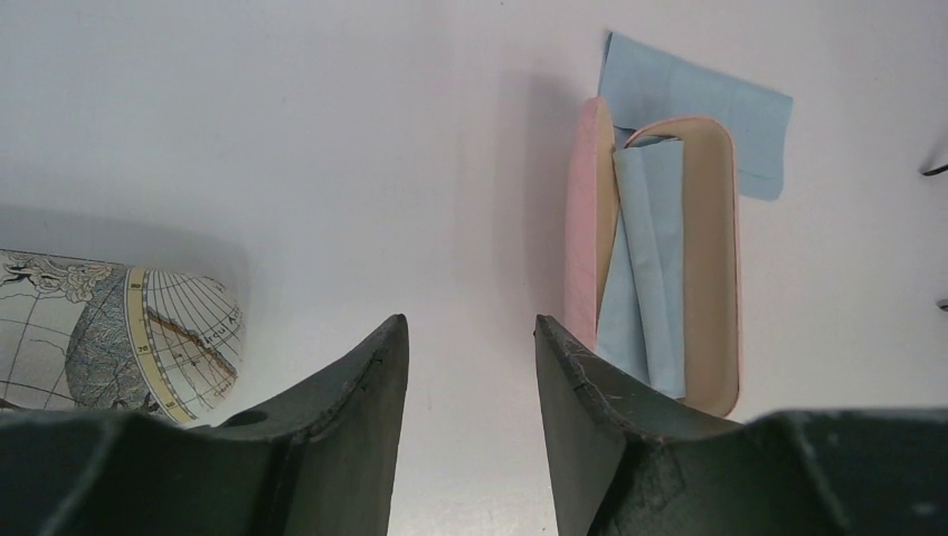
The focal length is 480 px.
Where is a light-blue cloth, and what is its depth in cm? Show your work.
Position in the image: (640, 332)
Opposite edges: (610, 268), (682, 267)
Size in the image = √((682 - 610)² + (268 - 267)²) = 72 px
True size ≈ 3.8 cm
Depth = focal length × true size / size in the image = 480 × 3.8 / 72 = 25.3 cm
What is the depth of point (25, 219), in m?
0.200
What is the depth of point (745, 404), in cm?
28.6
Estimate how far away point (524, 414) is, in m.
0.249
